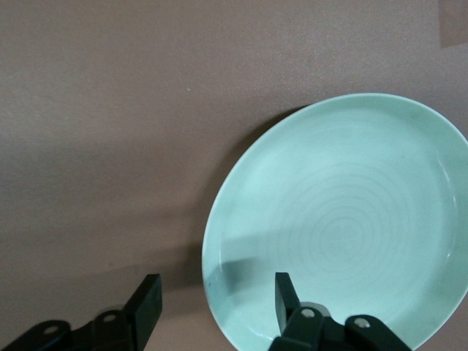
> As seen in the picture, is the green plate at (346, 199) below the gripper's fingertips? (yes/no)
No.
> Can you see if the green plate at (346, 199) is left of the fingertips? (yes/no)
No
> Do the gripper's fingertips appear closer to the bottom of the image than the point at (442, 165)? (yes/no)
Yes.
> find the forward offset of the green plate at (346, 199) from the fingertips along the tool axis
The approach depth from the fingertips to the green plate at (346, 199) is about 0.8 in.
